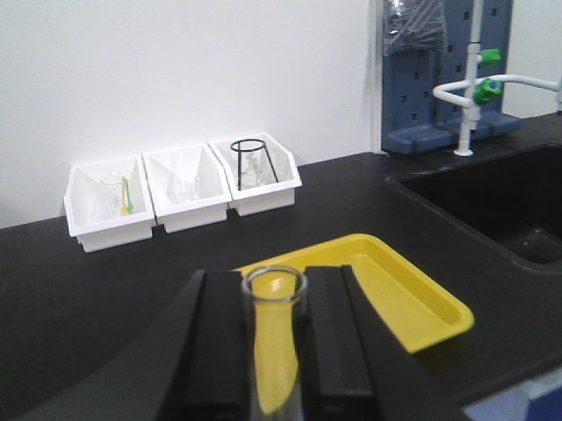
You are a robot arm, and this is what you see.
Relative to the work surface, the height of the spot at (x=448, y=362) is 0.0 cm.
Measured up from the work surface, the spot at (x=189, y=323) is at 37.7 cm.
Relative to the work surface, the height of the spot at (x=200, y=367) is 37.3 cm.
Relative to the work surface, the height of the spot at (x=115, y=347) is 0.0 cm.
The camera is 44.0 cm above the work surface.
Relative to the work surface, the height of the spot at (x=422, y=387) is 37.5 cm.
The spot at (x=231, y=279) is 37.2 cm above the work surface.
